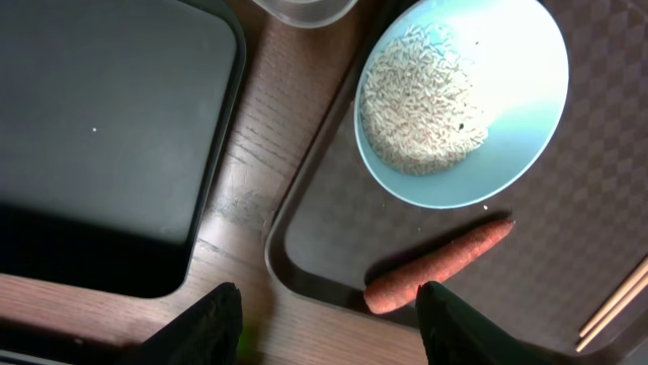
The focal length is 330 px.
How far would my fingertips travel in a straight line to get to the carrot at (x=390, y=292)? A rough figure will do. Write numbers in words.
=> seventeen centimetres
